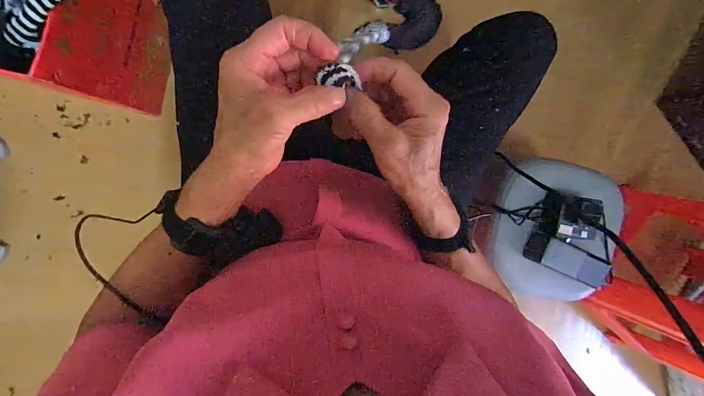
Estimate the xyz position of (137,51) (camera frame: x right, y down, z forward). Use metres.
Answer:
(-0.411, -0.281, 0.619)

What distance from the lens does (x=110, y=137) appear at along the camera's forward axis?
0.79 metres

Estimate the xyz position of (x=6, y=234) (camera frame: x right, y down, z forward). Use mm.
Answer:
(-845, 90, 789)

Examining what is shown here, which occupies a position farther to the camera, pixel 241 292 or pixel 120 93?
pixel 120 93

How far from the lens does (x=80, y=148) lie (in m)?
0.80

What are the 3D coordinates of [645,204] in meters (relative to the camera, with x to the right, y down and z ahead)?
(0.541, 0.012, 0.594)

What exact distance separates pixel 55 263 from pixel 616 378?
1673 mm

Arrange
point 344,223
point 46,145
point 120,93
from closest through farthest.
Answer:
1. point 344,223
2. point 120,93
3. point 46,145

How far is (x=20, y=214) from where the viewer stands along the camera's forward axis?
31.16 inches

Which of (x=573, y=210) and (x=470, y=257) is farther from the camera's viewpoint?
(x=573, y=210)

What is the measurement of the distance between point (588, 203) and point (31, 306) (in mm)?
1302

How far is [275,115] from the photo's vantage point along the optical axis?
212 millimetres

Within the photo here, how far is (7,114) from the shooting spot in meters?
0.77

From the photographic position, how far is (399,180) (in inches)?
9.94

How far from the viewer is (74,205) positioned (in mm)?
803

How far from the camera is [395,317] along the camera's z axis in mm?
251

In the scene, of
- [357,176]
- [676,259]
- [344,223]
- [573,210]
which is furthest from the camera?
[676,259]

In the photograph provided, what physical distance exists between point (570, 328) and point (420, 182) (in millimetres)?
1032

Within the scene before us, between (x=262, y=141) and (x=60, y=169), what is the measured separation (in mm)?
879

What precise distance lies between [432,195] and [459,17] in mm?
732

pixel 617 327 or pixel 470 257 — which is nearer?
pixel 470 257

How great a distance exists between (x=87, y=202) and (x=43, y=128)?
0.20 m

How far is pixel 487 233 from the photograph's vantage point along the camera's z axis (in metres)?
0.60
